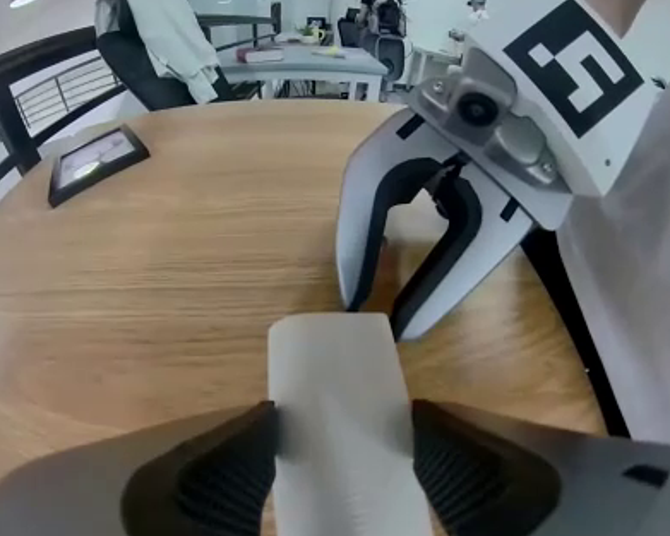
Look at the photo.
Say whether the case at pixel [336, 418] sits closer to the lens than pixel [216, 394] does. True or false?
True.

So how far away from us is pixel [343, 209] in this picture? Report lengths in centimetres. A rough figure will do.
13 centimetres.

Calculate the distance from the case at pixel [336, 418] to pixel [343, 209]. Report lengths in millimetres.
96 millimetres.

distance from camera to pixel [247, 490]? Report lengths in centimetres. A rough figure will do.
7 centimetres.

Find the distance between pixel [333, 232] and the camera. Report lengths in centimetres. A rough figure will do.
22 centimetres.

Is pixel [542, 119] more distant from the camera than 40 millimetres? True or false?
True.

